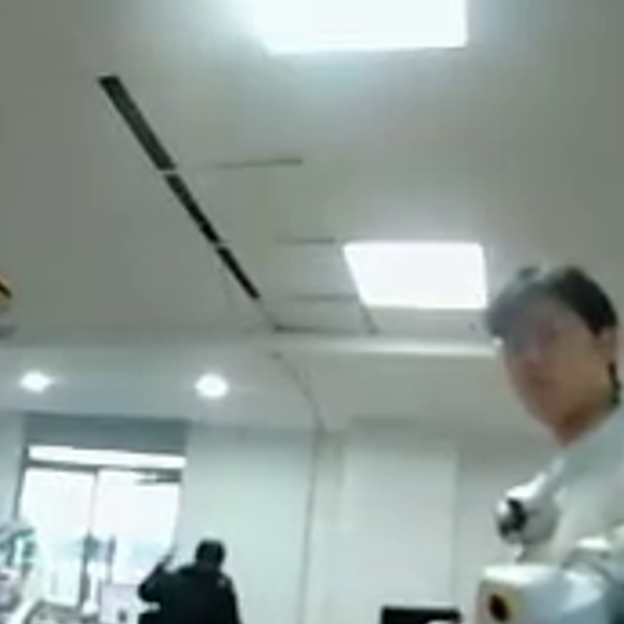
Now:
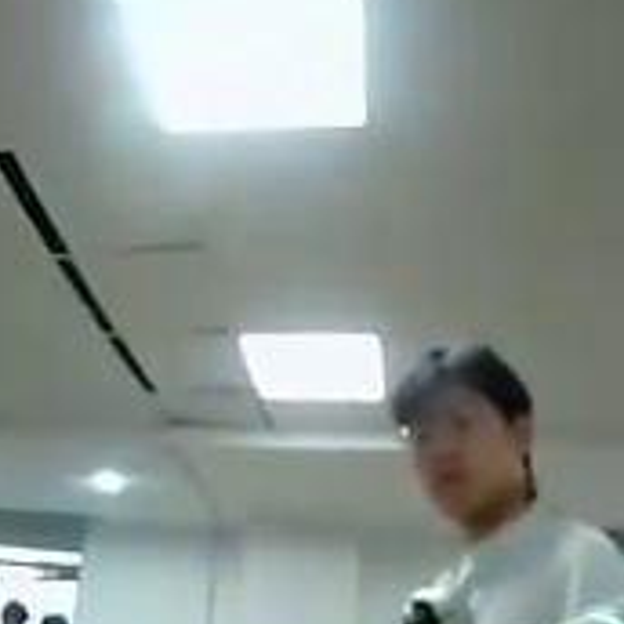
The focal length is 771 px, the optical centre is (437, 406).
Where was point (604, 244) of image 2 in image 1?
out of view
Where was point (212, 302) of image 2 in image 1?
[315, 214]
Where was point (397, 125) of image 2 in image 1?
[491, 48]
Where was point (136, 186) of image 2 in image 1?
[238, 106]
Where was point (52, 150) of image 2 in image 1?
[151, 74]
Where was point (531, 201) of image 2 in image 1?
out of view
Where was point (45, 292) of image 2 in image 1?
[150, 207]
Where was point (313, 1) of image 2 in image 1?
out of view
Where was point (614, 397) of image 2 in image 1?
out of view
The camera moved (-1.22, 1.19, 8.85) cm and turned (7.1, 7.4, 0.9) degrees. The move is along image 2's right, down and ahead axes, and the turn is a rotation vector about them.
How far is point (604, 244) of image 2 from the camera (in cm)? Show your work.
In image 1: out of view, so can't triangulate
Estimated depth: about 261.1 cm
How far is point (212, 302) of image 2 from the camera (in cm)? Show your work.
In image 1: (315, 214)
Lens distortion: too large to triangulate
Estimated depth: about 291.2 cm
